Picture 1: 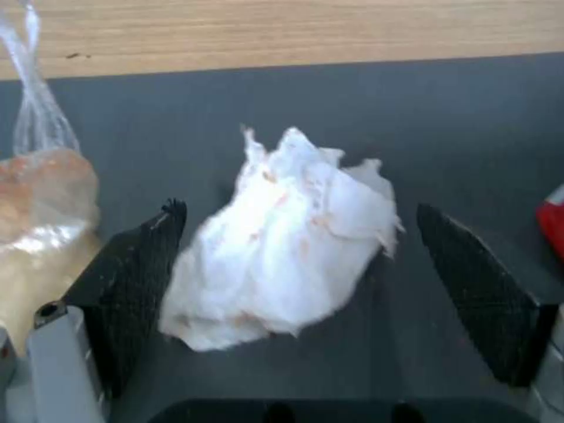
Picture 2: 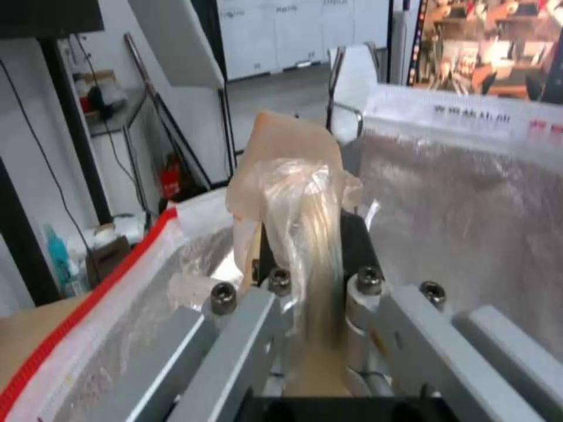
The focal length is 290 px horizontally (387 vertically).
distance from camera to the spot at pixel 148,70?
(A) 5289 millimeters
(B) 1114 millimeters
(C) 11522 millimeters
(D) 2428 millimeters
(D)
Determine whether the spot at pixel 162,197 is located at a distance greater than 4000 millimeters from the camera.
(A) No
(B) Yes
(A)
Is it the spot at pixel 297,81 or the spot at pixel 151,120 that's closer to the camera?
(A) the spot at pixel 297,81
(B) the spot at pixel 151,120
(B)
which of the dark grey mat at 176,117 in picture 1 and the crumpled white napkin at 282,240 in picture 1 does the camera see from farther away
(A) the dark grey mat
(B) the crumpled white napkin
(A)
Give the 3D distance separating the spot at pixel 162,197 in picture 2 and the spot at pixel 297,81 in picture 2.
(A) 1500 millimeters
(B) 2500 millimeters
(A)
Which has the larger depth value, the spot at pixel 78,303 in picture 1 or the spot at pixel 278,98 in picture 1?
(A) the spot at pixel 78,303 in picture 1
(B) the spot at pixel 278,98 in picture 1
(B)
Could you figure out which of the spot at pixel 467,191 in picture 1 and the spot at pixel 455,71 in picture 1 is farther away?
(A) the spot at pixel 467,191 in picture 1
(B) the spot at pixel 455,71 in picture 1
(B)
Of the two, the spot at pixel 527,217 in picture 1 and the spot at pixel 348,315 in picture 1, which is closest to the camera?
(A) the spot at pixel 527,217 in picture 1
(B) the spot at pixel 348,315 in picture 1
(B)
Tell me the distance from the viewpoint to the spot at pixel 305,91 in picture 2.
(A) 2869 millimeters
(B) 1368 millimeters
(A)
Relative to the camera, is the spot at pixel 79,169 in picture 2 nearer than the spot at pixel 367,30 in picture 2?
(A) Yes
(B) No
(A)
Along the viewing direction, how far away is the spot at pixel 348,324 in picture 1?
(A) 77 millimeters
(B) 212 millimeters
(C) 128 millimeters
(C)
